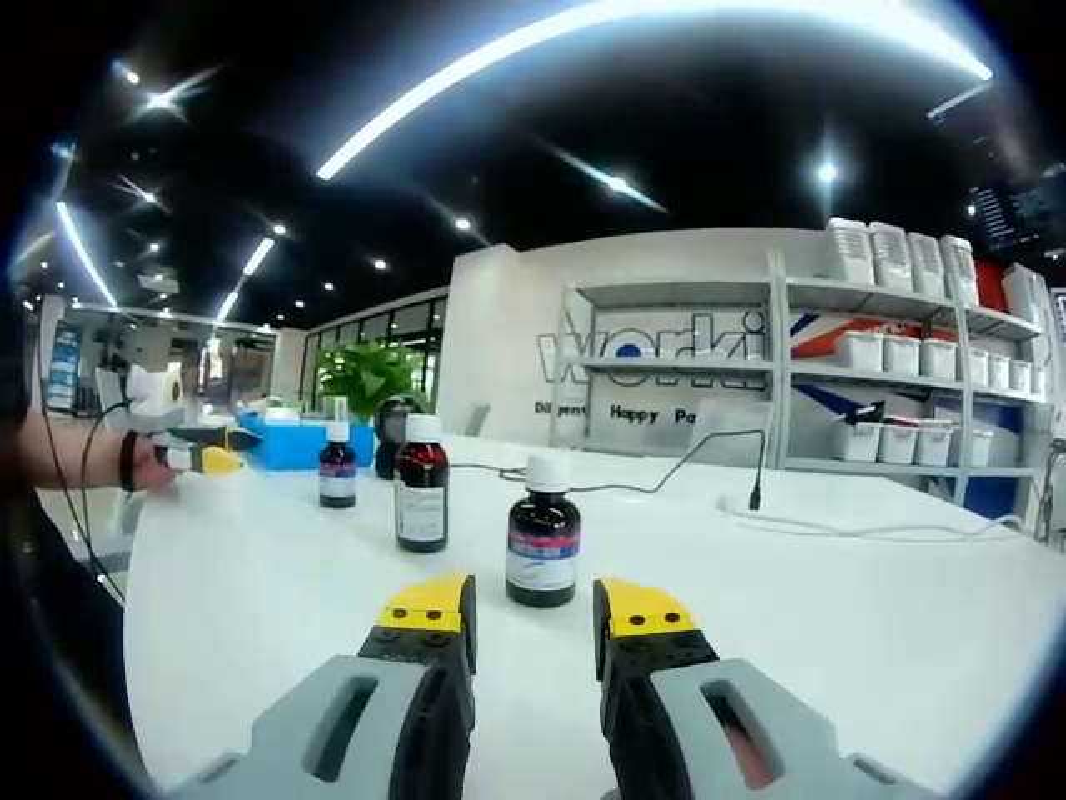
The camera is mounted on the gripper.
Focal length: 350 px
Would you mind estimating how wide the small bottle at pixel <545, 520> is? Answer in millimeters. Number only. 43
